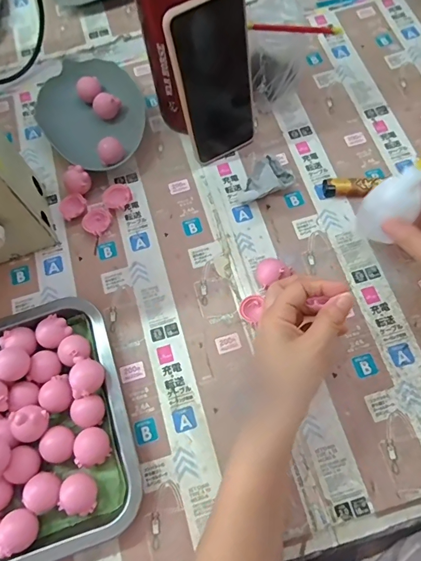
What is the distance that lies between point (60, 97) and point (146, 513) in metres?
0.462

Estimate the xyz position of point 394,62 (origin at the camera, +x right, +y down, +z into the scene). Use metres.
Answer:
(0.234, -0.277, 0.504)

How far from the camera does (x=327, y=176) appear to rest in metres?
0.447

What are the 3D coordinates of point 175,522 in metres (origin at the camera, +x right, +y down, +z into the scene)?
(-0.029, 0.203, 0.334)

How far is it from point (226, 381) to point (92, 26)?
520 mm

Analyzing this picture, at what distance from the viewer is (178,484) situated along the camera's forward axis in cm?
34.4

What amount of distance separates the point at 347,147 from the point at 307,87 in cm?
10.1

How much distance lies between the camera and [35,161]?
47.6cm

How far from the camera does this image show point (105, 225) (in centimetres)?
42.9

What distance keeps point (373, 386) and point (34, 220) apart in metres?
0.359

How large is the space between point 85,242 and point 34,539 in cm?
27.5

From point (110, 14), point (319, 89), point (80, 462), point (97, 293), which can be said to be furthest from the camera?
point (110, 14)

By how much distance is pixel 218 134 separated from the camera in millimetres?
496

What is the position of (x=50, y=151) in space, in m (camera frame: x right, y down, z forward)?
(-0.194, -0.156, 0.483)

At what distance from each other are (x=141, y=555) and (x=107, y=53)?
0.576 meters

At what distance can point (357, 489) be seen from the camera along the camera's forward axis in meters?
0.335

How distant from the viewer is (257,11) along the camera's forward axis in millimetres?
434

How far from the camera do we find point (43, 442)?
0.337 metres

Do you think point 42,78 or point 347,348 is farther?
point 42,78

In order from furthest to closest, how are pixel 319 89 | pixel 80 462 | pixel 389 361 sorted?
pixel 319 89, pixel 389 361, pixel 80 462

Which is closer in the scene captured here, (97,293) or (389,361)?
(389,361)

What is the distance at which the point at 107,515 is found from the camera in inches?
13.12

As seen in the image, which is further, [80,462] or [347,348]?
[347,348]
